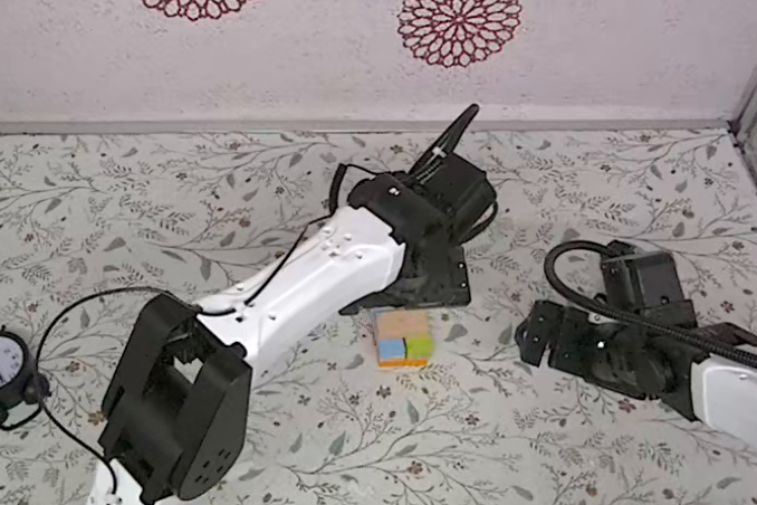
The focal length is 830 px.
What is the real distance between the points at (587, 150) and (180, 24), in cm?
61.4
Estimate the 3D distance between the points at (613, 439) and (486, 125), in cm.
51.4
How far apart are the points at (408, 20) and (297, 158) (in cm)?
25.0
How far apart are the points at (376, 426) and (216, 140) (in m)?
0.504
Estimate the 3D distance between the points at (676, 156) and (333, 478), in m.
0.695
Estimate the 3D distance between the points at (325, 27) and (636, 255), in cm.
58.7
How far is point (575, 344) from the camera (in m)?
0.833
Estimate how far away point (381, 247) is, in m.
0.651
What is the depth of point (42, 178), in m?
1.177
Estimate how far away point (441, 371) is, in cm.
98.5
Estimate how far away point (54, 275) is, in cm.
107.3
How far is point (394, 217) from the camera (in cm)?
68.0
